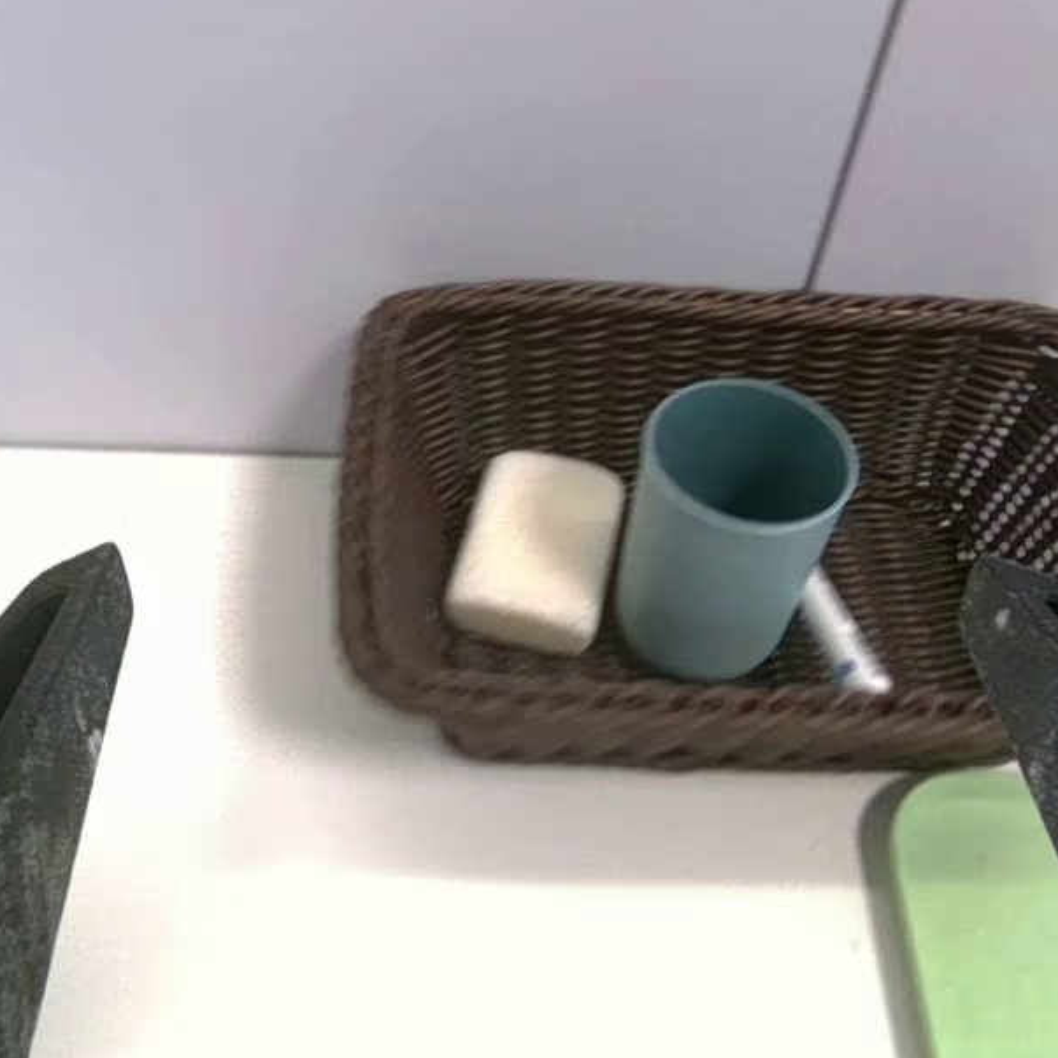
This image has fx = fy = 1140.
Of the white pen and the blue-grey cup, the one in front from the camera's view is the blue-grey cup.
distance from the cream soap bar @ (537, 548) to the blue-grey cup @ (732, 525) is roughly 3.7 inches
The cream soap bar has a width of 2.4 inches.
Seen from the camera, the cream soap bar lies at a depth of 18.2 inches.
